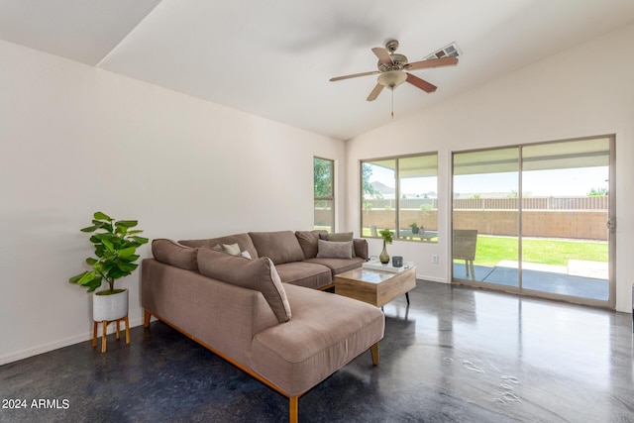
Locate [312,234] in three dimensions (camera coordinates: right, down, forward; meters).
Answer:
(-0.07, 0.37, 4.76)

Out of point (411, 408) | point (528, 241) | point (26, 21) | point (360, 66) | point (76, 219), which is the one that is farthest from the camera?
point (528, 241)

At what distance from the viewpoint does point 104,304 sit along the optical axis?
253 cm

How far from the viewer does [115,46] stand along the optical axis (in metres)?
2.48

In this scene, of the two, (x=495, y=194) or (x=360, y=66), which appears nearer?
(x=360, y=66)

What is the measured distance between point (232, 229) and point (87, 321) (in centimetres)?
181

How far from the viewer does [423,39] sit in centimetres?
312

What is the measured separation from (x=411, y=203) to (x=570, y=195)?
2.14 meters

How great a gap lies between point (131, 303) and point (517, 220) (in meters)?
5.07

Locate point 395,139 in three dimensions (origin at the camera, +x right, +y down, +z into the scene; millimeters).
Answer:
(1421, -1305, 5293)

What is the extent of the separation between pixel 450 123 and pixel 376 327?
383 centimetres

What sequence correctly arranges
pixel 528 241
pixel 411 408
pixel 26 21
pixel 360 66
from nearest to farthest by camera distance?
pixel 411 408, pixel 26 21, pixel 360 66, pixel 528 241

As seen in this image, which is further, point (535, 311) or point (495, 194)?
point (495, 194)

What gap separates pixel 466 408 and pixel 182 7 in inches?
133

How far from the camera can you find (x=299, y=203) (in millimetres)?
5125

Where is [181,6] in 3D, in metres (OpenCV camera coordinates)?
(-1.02, -1.55, 2.22)

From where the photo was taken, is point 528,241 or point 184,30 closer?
point 184,30

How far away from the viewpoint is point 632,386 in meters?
2.00

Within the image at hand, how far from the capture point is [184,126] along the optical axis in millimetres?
3516

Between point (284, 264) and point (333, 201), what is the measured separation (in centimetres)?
222

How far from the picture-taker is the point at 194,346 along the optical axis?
262 cm

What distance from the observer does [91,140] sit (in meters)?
2.80

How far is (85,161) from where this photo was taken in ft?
9.07
